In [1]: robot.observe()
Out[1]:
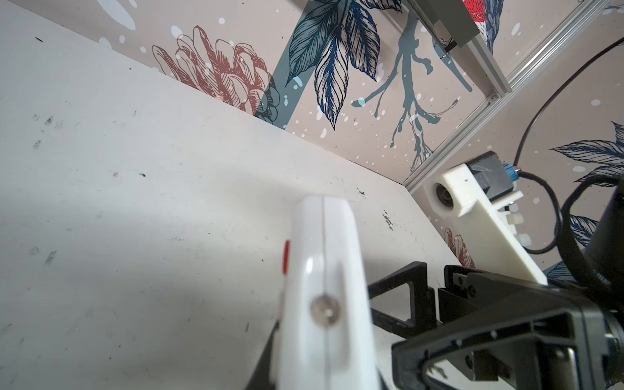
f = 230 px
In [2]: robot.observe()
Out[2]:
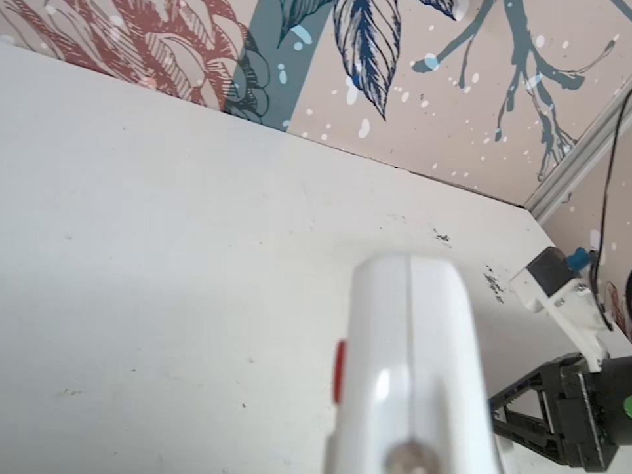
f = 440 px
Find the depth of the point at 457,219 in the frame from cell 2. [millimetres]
651 mm
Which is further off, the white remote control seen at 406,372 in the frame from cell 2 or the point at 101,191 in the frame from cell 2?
the point at 101,191 in the frame from cell 2
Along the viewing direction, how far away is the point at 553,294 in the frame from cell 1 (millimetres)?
110 mm
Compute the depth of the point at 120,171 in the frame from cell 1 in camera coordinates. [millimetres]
252 mm
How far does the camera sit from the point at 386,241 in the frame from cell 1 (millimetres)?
504 mm
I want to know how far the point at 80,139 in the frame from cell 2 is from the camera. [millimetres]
409 mm
